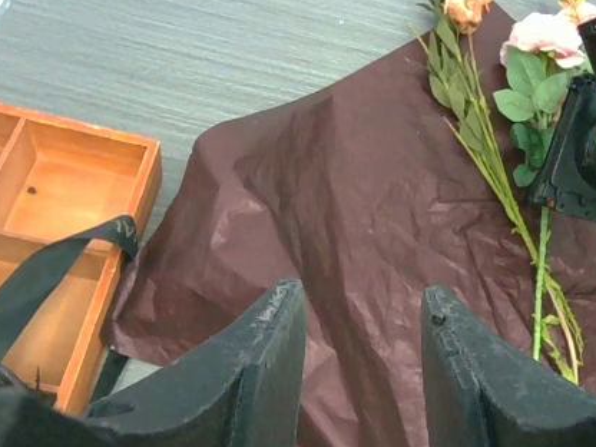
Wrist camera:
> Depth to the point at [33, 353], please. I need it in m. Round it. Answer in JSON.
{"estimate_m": 0.40}
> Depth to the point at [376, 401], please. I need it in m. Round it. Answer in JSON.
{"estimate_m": 0.39}
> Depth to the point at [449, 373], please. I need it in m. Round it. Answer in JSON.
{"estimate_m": 0.09}
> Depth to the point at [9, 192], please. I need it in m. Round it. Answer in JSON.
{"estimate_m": 0.43}
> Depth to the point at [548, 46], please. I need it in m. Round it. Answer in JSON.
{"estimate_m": 0.54}
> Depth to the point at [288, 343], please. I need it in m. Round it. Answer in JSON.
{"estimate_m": 0.12}
